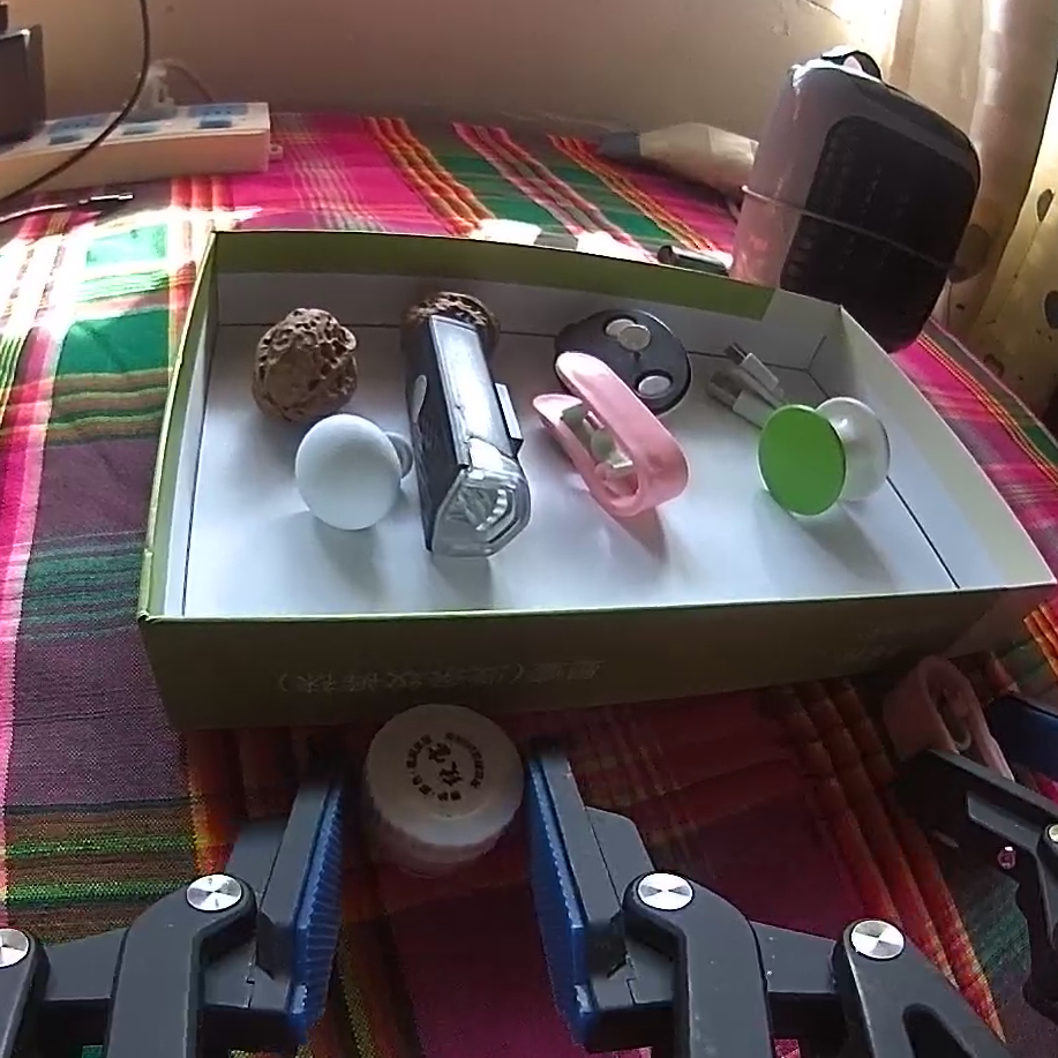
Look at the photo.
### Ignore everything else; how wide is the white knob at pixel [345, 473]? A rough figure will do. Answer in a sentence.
The true width of the white knob at pixel [345, 473] is 25 millimetres.

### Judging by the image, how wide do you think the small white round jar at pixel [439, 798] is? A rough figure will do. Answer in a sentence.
For the small white round jar at pixel [439, 798], the width is 26 millimetres.

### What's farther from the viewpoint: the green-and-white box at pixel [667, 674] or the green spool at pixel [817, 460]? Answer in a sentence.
Of the green-and-white box at pixel [667, 674] and the green spool at pixel [817, 460], the more remote from the camera is the green spool.

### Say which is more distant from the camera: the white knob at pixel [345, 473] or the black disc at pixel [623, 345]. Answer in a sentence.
Of the white knob at pixel [345, 473] and the black disc at pixel [623, 345], the one sitting further away is the black disc.

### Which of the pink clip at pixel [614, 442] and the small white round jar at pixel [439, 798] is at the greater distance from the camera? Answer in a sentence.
Of the pair the pink clip at pixel [614, 442] and the small white round jar at pixel [439, 798], the one farther out is the pink clip.

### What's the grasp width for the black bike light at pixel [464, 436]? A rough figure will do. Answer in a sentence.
The breadth of the black bike light at pixel [464, 436] is about 25 millimetres.

